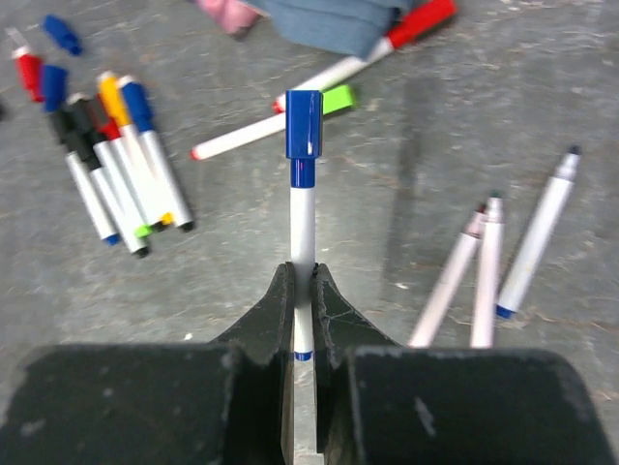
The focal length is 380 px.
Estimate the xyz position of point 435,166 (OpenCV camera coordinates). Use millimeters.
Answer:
(66, -35, 198)

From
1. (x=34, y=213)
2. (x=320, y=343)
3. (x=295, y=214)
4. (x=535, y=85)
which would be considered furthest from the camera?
(x=34, y=213)

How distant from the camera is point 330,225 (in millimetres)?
219

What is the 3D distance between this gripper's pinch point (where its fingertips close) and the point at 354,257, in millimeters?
71

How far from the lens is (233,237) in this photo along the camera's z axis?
9.48 inches

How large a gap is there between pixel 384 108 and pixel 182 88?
0.13 metres

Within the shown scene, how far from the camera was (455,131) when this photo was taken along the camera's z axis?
193mm

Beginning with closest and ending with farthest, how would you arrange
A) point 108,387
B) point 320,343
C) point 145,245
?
point 108,387 → point 320,343 → point 145,245

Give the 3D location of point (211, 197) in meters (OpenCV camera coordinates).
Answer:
(-0.063, -0.024, 0.244)

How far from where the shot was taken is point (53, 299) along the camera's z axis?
30.0 cm

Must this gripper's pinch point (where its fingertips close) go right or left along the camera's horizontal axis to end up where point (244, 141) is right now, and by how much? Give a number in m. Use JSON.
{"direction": "left", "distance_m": 0.037}

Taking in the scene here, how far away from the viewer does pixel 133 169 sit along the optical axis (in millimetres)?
255

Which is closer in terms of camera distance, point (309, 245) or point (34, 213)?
point (309, 245)

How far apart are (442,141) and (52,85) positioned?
0.906ft

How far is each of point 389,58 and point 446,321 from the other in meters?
0.14

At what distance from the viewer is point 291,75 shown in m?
0.22

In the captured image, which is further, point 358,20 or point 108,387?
point 358,20

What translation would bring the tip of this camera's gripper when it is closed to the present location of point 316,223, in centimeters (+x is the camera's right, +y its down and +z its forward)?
(0.6, -2.3, 7.2)

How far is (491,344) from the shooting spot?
0.623 ft

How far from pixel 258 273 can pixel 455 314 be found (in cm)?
11.6

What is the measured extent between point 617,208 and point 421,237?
8.8 centimetres

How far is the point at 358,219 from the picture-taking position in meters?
0.21

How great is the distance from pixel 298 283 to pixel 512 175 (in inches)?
5.07

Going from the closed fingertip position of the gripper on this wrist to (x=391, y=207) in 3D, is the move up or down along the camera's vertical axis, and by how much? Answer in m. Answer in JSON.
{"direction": "up", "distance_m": 0.031}

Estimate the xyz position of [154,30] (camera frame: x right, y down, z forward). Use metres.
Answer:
(-0.104, -0.136, 0.252)

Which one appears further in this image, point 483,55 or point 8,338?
point 8,338

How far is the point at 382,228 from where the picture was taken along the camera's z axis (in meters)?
0.21
